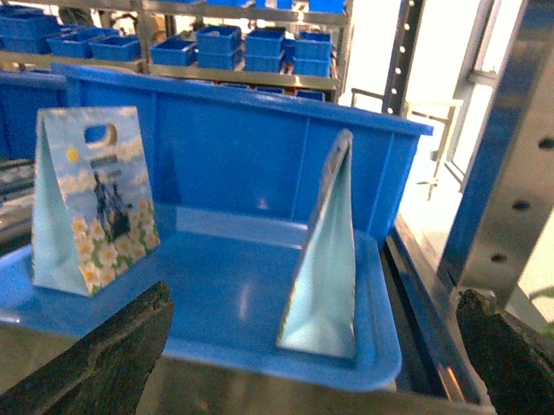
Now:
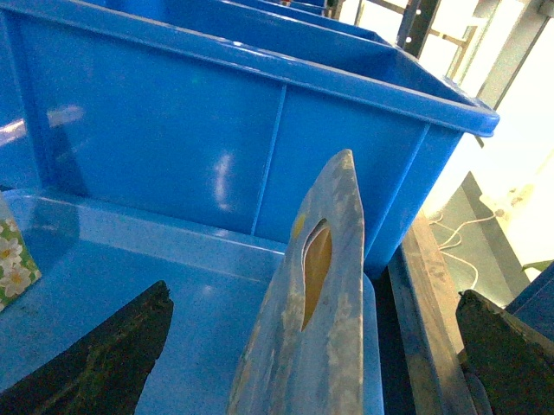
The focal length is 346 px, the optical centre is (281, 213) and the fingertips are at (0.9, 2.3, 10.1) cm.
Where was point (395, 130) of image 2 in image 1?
[375, 141]
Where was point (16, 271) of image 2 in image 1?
[151, 234]
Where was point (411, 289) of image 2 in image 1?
[404, 251]
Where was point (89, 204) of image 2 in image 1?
[183, 206]
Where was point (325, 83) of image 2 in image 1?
[331, 114]
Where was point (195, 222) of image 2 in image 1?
[254, 213]
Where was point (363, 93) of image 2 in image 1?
[353, 118]
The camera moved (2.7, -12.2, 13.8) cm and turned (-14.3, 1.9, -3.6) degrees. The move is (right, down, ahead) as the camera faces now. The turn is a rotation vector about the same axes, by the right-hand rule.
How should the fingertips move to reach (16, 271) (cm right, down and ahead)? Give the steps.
Match in image 1: (151, 234)
Lens distortion: small
With the camera's turn undone = (151, 234) rotated by (14.3, -1.9, 3.6) degrees = (137, 138)
Shift in y = 138 − 271 = -133 px
Pixels from centre = 138 − 213 = -75 px
Depth = (focal length × move down − pixels from centre × move ahead) / shift = (346 × (-12.2) − (-75) × 13.8) / (-133) = (-4221.2 − (-1035)) / (-133) = -3186.2 / (-133) = 24.0 cm
Right of the camera ≈ -18.6 cm
Down from the camera ≈ 4.0 cm
Offset = (right, down, depth) − fingertips = (-18.6, 4.0, 24.0) − (0.9, 2.3, 10.1) = (-19.5, 1.7, 13.9) cm
Is that point where the fingertips would close? no
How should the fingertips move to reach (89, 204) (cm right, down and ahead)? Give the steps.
Match in image 1: (183, 206)
Lens distortion: small
With the camera's turn undone = (183, 206) rotated by (14.3, -1.9, 3.6) degrees = (170, 110)
Shift in y = 110 − 204 = -94 px
Pixels from centre = 110 − 213 = -103 px
Depth = (focal length × move down − pixels from centre × move ahead) / shift = (346 × (-12.2) − (-103) × 13.8) / (-94) = (-4221.2 − (-1421.4)) / (-94) = -2799.8 / (-94) = 29.8 cm
Right of the camera ≈ -16.7 cm
Down from the camera ≈ -0.8 cm
Offset = (right, down, depth) − fingertips = (-16.7, -0.8, 29.8) − (0.9, 2.3, 10.1) = (-17.6, -3.1, 19.7) cm
Is that point where the fingertips would close? no
